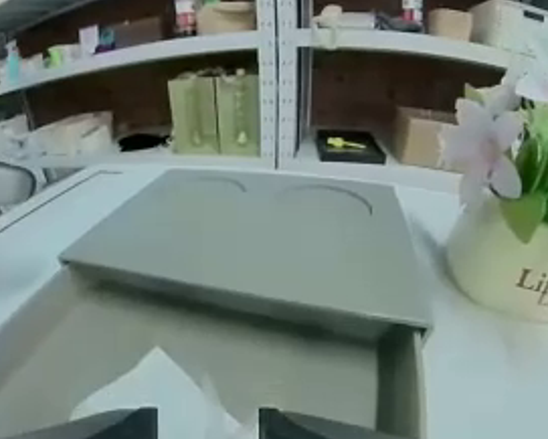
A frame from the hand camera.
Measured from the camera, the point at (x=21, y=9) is 115.3 cm away.
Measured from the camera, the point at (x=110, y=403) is 12.9 cm away.
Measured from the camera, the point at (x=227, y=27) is 94.3 cm away.
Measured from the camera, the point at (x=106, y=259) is 18.2 cm away.
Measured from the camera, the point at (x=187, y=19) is 94.4 cm away.
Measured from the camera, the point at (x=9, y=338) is 13.4 cm away.
